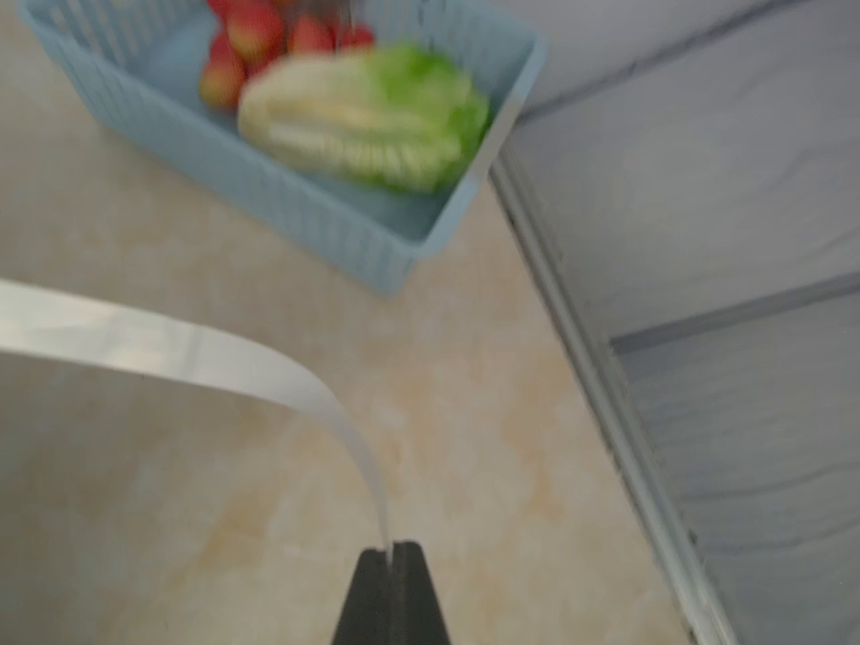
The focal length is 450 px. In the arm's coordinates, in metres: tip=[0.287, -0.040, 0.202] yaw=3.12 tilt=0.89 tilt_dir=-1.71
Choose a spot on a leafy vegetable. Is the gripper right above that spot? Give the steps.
Leafy vegetable: at (371, 116)
Going straight down, the gripper lands at: (336, 527)
Gap right in the picture ≈ 0.007 m
Gap up in the picture ≈ 0.235 m
Picture right, in the arm's axes = (cos(yaw), sin(yaw)) = (cos(3.12), sin(3.12)) = (-1.000, 0.022)
Picture up, in the arm's axes = (-sin(yaw), cos(yaw)) = (-0.022, -1.000)
Move = gap right × picture right + gap up × picture up = 0.007 × (-1.000, 0.022) + 0.235 × (-0.022, -1.000) = (-0.012, -0.235) m
Goal = tip + move = (0.287, -0.040) + (-0.012, -0.235) = (0.275, -0.275) m
Distance to move = √((-0.012)² + (-0.235)²) = 0.235 m
Lined up (within 0.02 m)? 0.235 ≥ 0.02, so no
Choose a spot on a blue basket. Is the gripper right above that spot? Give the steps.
Blue basket: at (128, 48)
Going straight down, the gripper lands at: (336, 527)
Gap right in the picture ≈ -0.166 m
Gap up in the picture ≈ 0.287 m
Picture right, in the arm's axes = (cos(yaw), sin(yaw)) = (cos(3.12), sin(3.12)) = (-1.000, 0.022)
Picture up, in the arm's axes = (-sin(yaw), cos(yaw)) = (-0.022, -1.000)
Move = gap right × picture right + gap up × picture up = -0.166 × (-1.000, 0.022) + 0.287 × (-0.022, -1.000) = (0.160, -0.291) m
Goal = tip + move = (0.287, -0.040) + (0.160, -0.291) = (0.447, -0.331) m
Distance to move = √(0.160² + (-0.291)²) = 0.332 m
Lined up (within 0.02 m)? 0.332 ≥ 0.02, so no
